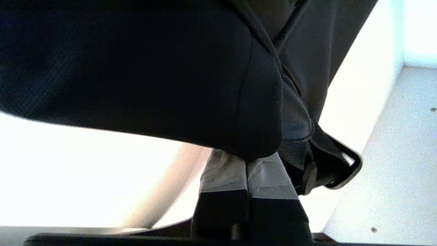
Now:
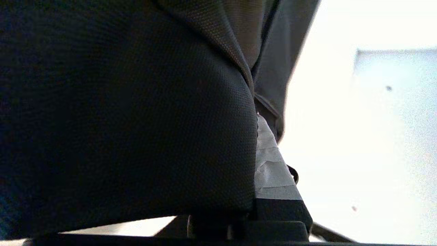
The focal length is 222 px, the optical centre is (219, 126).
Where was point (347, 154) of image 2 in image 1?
[375, 173]
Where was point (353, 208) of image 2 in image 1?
[373, 229]
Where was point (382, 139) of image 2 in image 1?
[417, 164]
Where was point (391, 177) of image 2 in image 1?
[421, 205]
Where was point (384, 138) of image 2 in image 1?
[419, 162]
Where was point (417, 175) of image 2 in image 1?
out of view
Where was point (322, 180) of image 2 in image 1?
[342, 195]
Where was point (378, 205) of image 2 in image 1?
[401, 232]
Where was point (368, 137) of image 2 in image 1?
[401, 159]
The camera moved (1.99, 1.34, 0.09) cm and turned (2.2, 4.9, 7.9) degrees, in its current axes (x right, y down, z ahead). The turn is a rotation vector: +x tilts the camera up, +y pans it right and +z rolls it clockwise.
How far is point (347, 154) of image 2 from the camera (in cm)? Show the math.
In image 1: (375, 173)
Lens distortion: small
Corrected for the turn = (375, 173) rotated by (-2.2, -4.9, -7.9) degrees = (354, 159)
Parallax in x = 354 - 347 = 7 px, too small to triangulate
Depth by eye ~ 57.2 cm
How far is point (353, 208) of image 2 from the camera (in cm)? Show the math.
In image 1: (373, 229)
Lens distortion: small
Corrected for the turn = (373, 229) rotated by (-2.2, -4.9, -7.9) degrees = (361, 213)
Parallax in x = 361 - 353 = 8 px, too small to triangulate
Depth by eye ~ 52.6 cm
